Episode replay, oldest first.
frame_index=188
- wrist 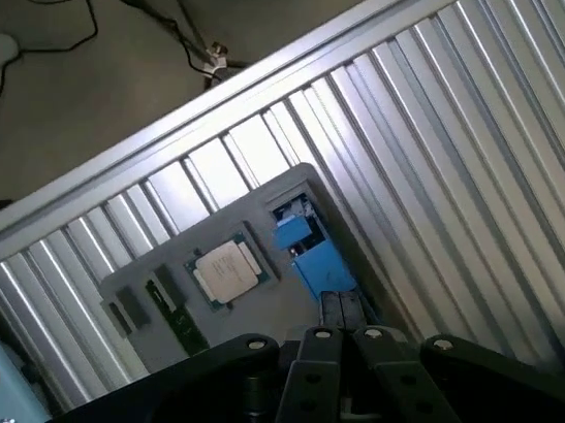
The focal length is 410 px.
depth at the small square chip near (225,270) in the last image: 32.5 cm
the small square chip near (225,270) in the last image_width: 4.9 cm
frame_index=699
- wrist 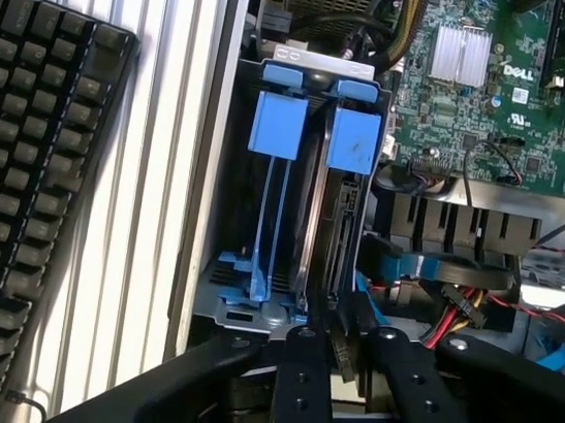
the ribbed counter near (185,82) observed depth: 32.6 cm
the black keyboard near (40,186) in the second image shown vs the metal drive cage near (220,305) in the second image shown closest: the metal drive cage
